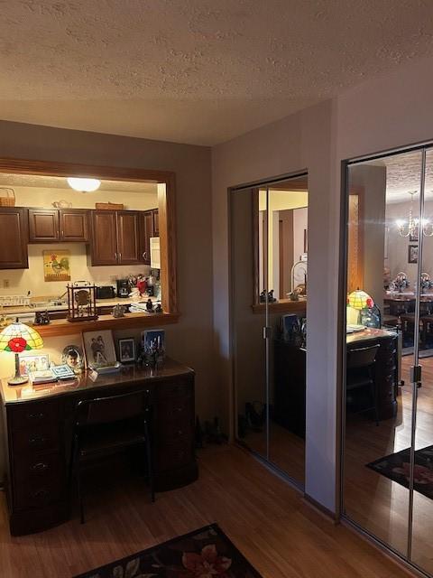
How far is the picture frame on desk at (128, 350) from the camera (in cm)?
333.0
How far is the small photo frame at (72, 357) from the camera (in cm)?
313.1
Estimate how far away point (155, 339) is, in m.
3.385
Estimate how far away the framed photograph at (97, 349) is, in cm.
320.7
